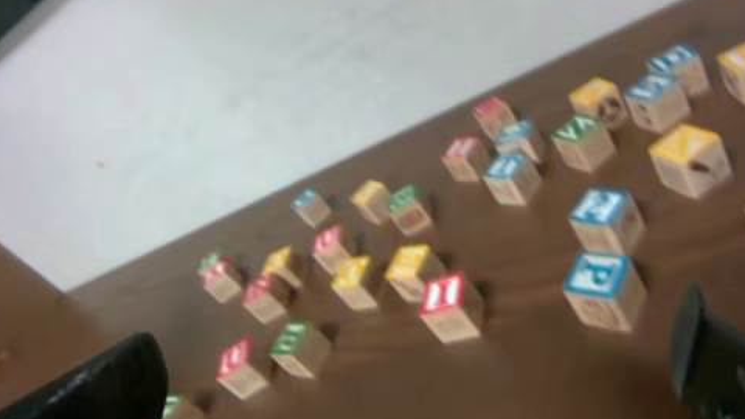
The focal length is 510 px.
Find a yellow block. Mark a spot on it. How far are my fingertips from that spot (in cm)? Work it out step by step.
Where the fingertips would meet: pixel (408, 370), depth: about 9.5 cm
Yellow block: pixel (688, 140), depth: about 31.4 cm
Ahead = object depth - fingertip depth = 31.4 - 9.5 = 21.9 cm
Right of the fingertips: about 17.5 cm
Down from the fingertips: about -6.3 cm
Total distance = sqrt(ahead^2 + right^2 + down^2) = sqrt(21.9^2 + 17.5^2 + (-6.3)^2) = 28.7 cm
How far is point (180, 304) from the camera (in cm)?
62.2
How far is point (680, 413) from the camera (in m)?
0.229
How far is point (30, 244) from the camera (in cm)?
89.9
